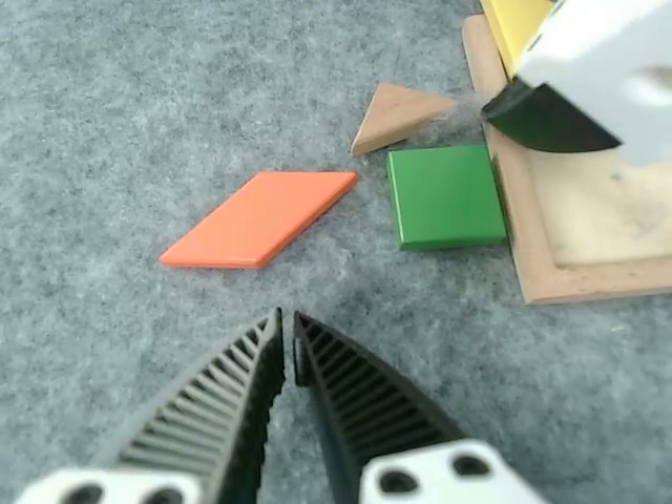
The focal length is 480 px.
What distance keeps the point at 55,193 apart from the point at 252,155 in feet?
0.23

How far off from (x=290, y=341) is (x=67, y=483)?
0.08 meters

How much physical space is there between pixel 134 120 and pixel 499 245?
139 millimetres

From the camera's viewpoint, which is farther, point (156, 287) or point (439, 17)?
point (439, 17)

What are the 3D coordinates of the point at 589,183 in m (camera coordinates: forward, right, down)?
(0.159, 0.088, -0.021)

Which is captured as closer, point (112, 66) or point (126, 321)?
point (126, 321)

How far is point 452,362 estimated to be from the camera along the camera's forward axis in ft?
0.48

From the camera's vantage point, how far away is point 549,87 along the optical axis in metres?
0.13

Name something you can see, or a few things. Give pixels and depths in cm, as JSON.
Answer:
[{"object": "orange parallelogram", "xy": [260, 217], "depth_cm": 15.7}, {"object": "green square", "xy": [446, 195], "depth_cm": 15.4}]

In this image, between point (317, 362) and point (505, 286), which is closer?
point (317, 362)

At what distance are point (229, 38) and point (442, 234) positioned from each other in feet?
0.39

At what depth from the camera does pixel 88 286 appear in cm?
15.9

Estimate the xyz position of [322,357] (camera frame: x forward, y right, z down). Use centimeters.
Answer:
(11.0, -0.1, 2.6)

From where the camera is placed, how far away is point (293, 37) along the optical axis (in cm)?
19.3

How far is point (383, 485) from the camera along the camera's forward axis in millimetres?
72

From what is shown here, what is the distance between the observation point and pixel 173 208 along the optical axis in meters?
0.17

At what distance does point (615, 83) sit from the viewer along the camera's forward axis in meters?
0.12

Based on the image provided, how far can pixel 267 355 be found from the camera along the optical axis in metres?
0.11
